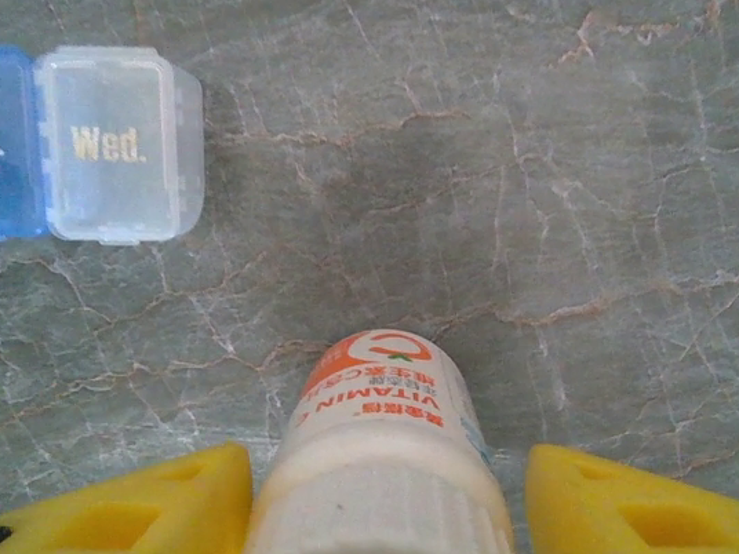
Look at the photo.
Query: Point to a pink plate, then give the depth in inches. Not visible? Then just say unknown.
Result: unknown
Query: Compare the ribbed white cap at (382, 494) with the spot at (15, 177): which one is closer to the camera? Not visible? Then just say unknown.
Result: The ribbed white cap at (382, 494).
